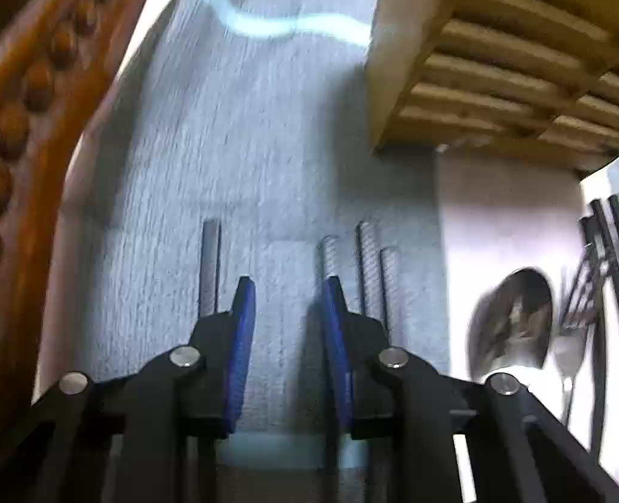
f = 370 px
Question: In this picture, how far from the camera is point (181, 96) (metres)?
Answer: 0.155 metres

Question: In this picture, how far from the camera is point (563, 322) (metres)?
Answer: 0.151 metres

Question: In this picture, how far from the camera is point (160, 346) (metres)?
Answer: 0.129 metres

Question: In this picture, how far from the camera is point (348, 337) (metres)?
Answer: 0.099 metres

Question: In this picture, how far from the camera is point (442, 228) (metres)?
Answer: 0.162 metres

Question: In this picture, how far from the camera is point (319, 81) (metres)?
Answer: 0.173 metres

